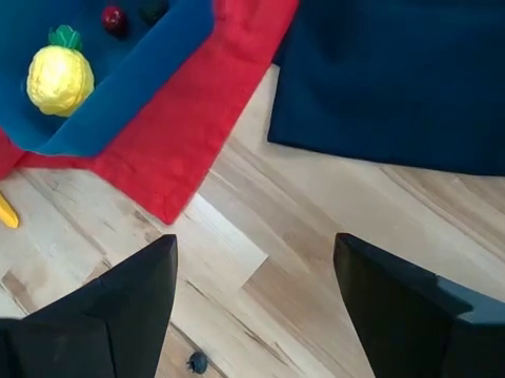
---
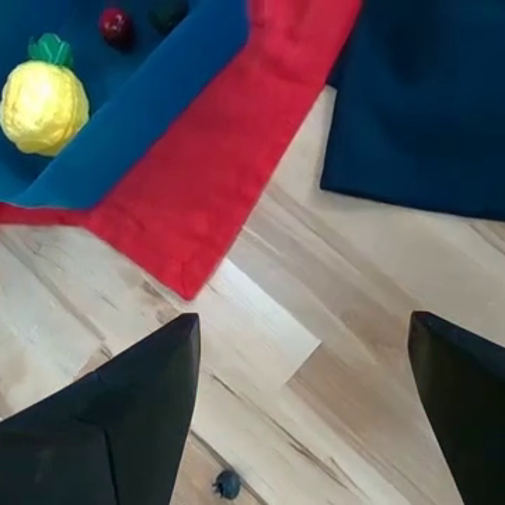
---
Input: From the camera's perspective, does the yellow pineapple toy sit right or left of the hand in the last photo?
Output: left
